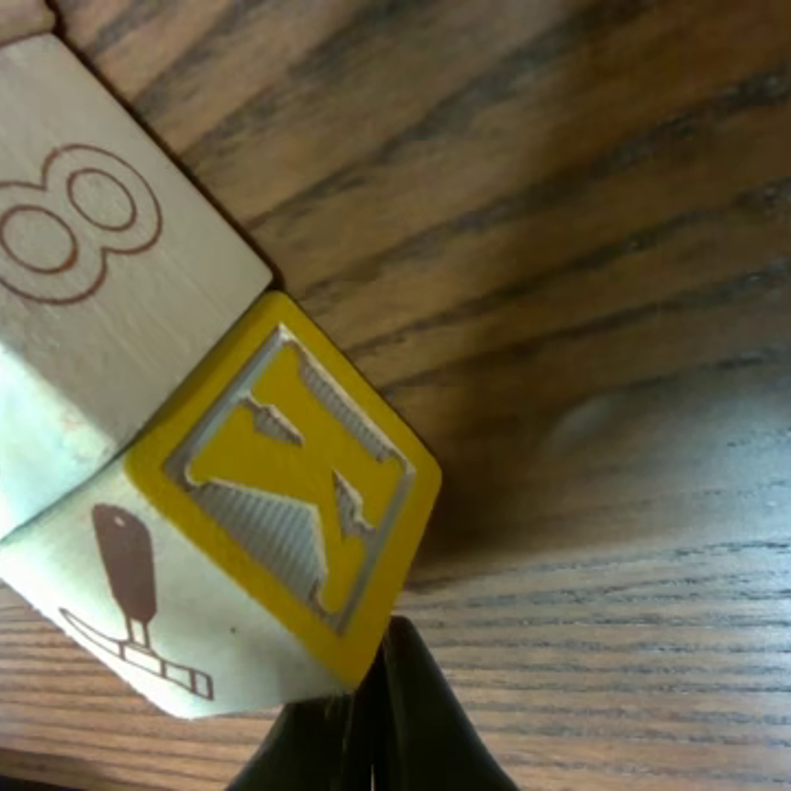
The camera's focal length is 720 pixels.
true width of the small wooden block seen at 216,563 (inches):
1.6
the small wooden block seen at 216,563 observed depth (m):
0.062
